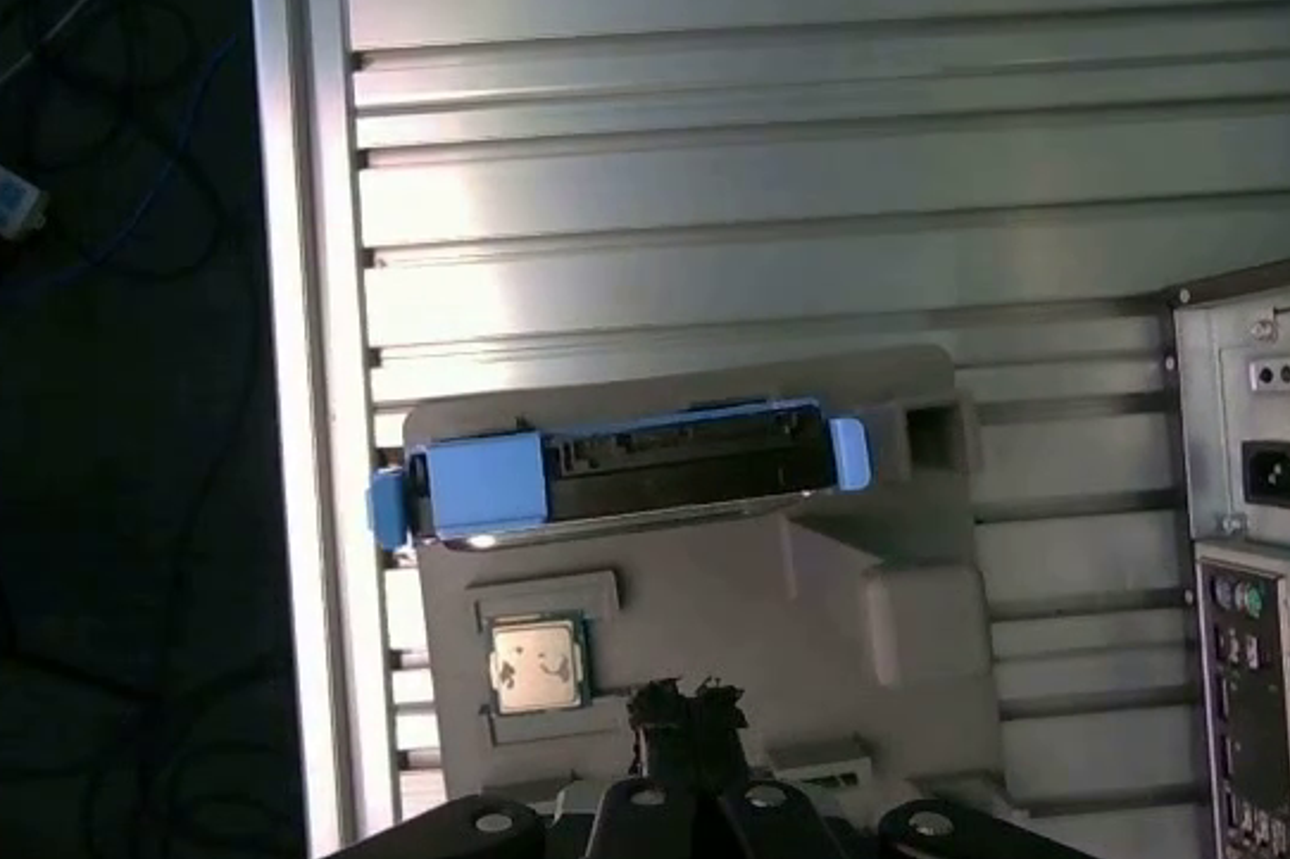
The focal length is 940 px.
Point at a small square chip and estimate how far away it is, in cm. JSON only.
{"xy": [534, 662], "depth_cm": 35.0}
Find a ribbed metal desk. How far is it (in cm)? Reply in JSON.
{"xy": [803, 117], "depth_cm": 37.8}
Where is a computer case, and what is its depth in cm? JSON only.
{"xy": [1279, 524], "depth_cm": 34.0}
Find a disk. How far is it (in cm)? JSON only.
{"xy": [636, 477], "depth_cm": 21.8}
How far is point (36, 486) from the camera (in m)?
1.153
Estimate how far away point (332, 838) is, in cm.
36.1
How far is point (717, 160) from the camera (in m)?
0.376
